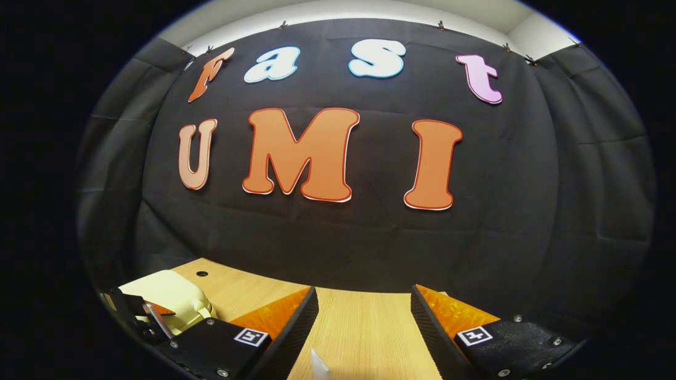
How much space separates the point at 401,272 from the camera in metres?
0.587

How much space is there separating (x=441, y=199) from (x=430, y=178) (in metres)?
0.079

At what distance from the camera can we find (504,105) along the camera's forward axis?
0.465 m

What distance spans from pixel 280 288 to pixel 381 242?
15.94 inches

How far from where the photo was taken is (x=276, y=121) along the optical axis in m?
0.571

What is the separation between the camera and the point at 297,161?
0.566 metres

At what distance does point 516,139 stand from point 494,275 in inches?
23.52

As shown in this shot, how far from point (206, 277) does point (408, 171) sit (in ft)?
2.766

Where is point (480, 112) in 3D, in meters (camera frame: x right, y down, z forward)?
(0.458, -0.306, 0.488)

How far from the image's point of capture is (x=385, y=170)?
21.50 inches

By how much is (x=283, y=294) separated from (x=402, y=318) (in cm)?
39.9

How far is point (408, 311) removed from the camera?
49.5cm

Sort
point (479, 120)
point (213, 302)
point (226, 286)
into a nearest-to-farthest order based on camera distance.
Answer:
point (213, 302)
point (479, 120)
point (226, 286)

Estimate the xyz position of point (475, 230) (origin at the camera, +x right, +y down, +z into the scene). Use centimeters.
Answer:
(44.8, 14.6, 52.9)

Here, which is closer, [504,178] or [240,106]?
[504,178]

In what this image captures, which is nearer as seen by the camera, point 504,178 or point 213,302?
point 213,302

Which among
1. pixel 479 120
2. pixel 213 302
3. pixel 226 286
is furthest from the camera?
pixel 226 286

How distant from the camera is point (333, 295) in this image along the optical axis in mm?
601

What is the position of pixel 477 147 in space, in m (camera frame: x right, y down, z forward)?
(0.433, -0.162, 0.504)

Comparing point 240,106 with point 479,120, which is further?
point 240,106

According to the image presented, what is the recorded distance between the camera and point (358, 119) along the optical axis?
53.6 centimetres

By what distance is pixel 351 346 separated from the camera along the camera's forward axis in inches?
13.41

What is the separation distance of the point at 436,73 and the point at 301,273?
911 millimetres
